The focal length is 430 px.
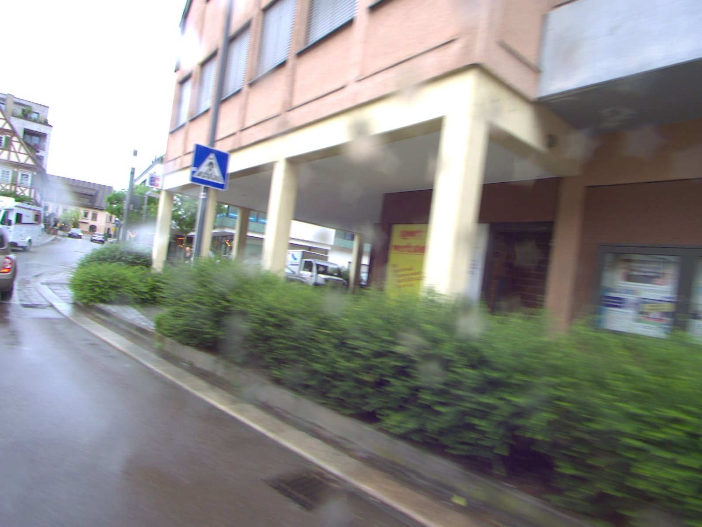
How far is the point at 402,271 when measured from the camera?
9.03m

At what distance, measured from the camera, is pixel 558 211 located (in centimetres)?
650

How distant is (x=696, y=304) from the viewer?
4989 mm

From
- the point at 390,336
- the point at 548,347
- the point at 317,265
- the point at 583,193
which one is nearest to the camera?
the point at 548,347

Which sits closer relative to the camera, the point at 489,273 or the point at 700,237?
the point at 700,237

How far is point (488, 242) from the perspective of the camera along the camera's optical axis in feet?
24.4

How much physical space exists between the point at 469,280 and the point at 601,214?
8.77 feet

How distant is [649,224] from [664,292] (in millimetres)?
847

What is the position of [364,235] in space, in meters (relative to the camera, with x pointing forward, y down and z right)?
(19.10, -1.17, 0.60)

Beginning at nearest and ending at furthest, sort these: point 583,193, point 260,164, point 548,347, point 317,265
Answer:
point 548,347 → point 583,193 → point 260,164 → point 317,265

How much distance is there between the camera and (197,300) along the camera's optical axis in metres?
5.49

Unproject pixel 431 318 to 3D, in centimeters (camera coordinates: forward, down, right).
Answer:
(366, 45, 69)

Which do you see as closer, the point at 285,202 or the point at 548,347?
the point at 548,347

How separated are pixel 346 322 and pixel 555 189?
4522 mm

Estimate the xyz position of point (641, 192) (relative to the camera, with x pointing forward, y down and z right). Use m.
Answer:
(5.63, -0.88, 3.76)

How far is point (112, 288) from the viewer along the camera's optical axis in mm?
8810

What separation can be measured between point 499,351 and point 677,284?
3648 mm

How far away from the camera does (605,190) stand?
6006mm

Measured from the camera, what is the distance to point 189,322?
5.59 metres

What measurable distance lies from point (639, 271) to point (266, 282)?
479cm

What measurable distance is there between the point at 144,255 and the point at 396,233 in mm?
9008

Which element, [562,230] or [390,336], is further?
[562,230]

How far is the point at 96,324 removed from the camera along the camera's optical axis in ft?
25.0
